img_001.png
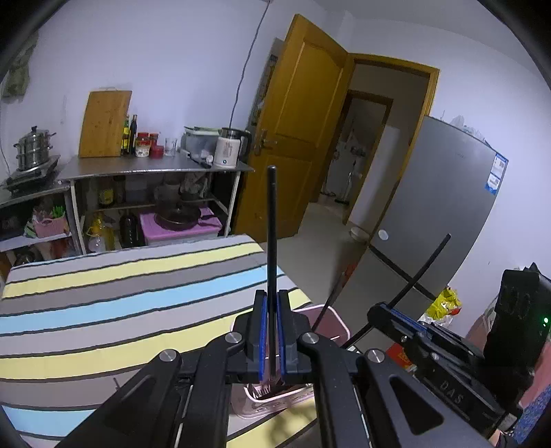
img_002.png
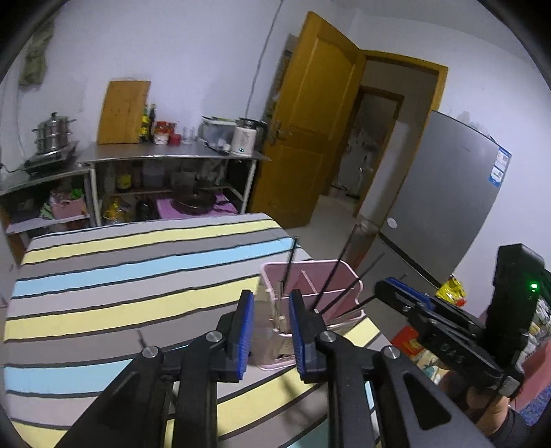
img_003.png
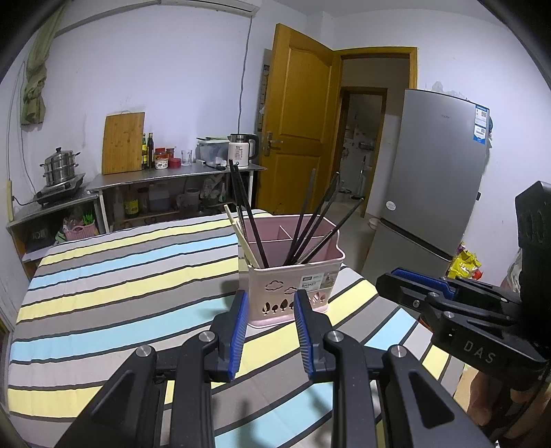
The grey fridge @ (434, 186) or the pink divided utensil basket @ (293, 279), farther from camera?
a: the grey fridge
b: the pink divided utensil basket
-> a: the grey fridge
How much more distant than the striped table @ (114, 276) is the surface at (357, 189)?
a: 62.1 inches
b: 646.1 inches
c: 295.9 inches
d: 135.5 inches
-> d: 135.5 inches
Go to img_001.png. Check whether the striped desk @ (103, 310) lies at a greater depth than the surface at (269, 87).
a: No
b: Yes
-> a: No
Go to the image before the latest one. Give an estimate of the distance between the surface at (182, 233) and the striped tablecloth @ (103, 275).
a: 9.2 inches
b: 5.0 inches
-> a: 9.2 inches
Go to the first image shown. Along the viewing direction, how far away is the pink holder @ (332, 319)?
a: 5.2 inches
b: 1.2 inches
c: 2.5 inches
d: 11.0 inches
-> d: 11.0 inches
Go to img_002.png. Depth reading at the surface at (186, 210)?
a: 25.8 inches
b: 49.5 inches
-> b: 49.5 inches
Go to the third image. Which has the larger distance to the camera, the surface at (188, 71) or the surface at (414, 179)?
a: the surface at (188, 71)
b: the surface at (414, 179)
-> a: the surface at (188, 71)
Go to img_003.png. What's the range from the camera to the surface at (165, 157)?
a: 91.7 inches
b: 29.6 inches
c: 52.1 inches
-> c: 52.1 inches
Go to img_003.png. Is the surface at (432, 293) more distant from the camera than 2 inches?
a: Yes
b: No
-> a: Yes
